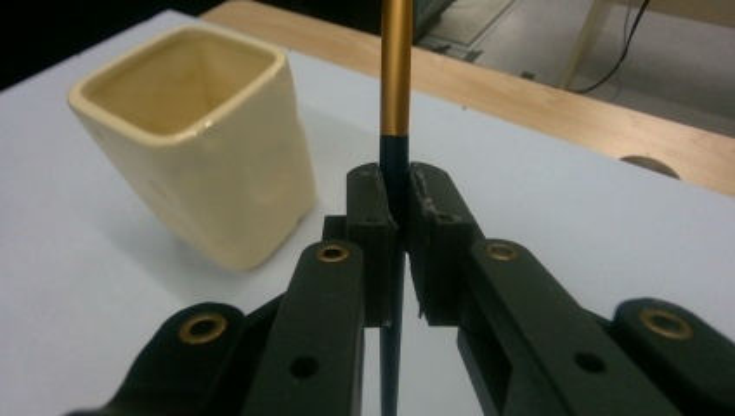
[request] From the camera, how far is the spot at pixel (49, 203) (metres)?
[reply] 0.282 metres
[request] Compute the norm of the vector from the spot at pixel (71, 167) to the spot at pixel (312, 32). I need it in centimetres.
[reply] 30.3 centimetres
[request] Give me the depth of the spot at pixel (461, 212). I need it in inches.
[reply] 3.2 inches
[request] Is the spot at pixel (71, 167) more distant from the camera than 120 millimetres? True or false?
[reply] true
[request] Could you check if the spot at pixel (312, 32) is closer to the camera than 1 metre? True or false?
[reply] true
